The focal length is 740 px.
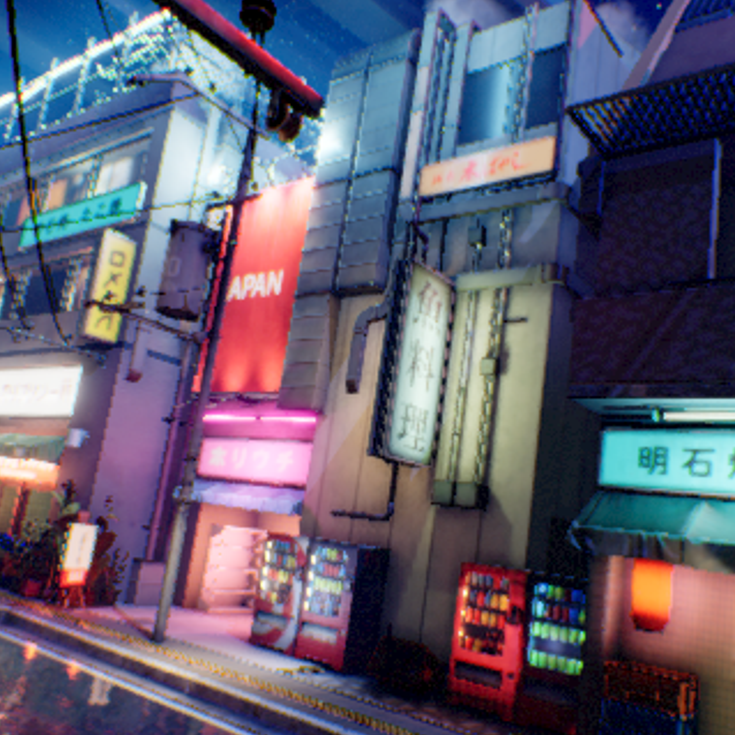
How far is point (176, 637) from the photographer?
1323 cm

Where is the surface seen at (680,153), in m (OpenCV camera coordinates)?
(3.70, -2.51, 8.69)

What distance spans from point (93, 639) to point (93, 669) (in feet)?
4.00

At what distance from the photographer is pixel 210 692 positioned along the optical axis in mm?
9913

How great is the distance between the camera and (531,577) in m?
10.4

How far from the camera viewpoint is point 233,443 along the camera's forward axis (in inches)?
678

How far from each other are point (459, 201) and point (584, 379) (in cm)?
618

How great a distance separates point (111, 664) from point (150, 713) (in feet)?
8.47

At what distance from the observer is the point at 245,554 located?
18589mm

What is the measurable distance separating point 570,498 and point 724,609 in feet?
14.4

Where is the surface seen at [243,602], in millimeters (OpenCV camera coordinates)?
(-3116, 5949, 18467)

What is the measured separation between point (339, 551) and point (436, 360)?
3.78 metres

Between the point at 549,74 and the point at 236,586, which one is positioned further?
the point at 236,586

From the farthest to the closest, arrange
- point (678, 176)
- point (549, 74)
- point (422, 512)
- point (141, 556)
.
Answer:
point (141, 556)
point (549, 74)
point (422, 512)
point (678, 176)

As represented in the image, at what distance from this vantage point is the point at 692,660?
8.66m

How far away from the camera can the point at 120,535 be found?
16777 millimetres

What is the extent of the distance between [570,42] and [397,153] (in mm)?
3840

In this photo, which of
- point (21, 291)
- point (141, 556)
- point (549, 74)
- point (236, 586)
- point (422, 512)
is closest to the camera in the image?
point (422, 512)

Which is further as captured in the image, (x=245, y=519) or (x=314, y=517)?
(x=245, y=519)

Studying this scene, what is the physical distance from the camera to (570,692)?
31.8 ft

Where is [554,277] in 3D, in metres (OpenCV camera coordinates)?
(3.14, -1.49, 12.34)

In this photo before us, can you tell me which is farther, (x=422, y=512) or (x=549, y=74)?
(x=549, y=74)

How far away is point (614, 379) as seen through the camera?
834 centimetres
